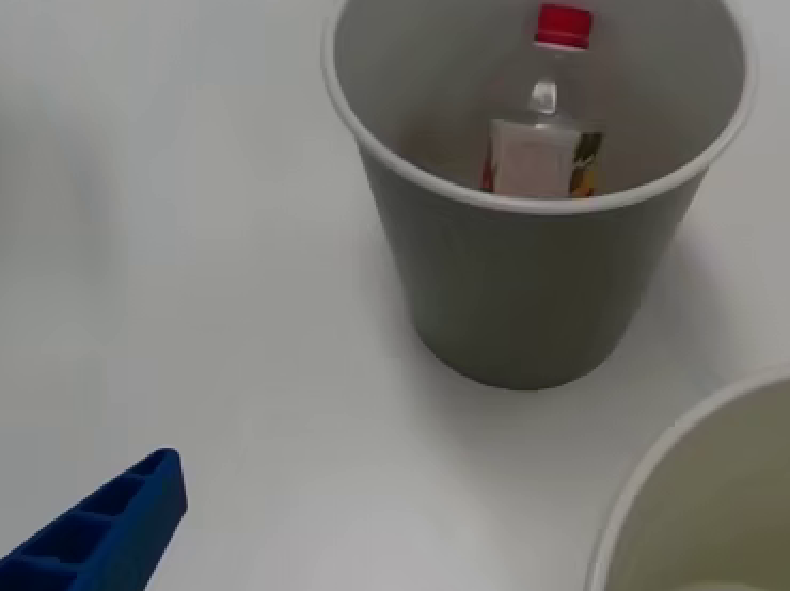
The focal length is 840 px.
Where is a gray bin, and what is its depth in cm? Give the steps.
Location: (526, 289)
Endpoints: (334, 38), (677, 224)
Apparent span = sqrt((677 - 334)^2 + (224 - 38)^2) = 390 px
Actual span: about 18.7 cm
Depth = focal length * actual span / apparent span = 840 * 18.7 / 390 = 40.3 cm
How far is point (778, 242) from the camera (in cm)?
60.9
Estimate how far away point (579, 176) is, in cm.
48.3
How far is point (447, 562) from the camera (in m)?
0.476
